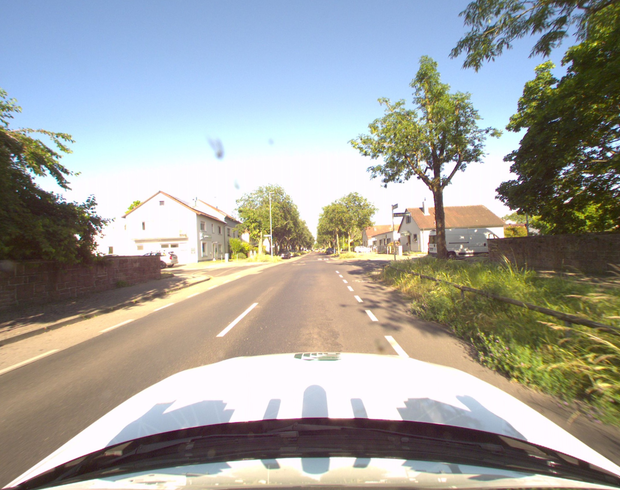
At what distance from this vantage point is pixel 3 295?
788 cm

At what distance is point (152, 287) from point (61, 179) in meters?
5.80

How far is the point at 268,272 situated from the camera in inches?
670

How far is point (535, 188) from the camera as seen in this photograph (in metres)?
10.3

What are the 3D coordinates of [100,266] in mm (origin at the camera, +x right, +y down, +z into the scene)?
(-8327, 829, 11386)

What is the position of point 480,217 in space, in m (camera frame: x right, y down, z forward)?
(21.04, -3.31, 34.89)

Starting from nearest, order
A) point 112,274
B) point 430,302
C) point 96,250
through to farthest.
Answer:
point 430,302 < point 96,250 < point 112,274

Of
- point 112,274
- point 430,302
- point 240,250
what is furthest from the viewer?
point 240,250

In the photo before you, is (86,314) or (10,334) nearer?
(10,334)

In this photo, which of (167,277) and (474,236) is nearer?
(167,277)

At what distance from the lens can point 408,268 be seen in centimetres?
1081

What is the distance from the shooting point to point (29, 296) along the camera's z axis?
857 centimetres

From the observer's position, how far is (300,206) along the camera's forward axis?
160 ft

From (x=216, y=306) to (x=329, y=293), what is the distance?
3.48 meters

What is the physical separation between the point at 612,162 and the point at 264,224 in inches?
1337

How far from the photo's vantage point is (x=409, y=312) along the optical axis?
20.5ft

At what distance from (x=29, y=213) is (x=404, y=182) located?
13.7m

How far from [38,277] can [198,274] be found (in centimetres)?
1077

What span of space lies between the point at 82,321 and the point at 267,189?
3980cm

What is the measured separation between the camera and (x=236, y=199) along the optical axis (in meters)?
43.3

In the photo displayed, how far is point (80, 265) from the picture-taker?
1045 cm

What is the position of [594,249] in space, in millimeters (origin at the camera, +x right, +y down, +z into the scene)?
(9904, 164, 9783)

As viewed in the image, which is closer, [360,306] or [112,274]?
[360,306]
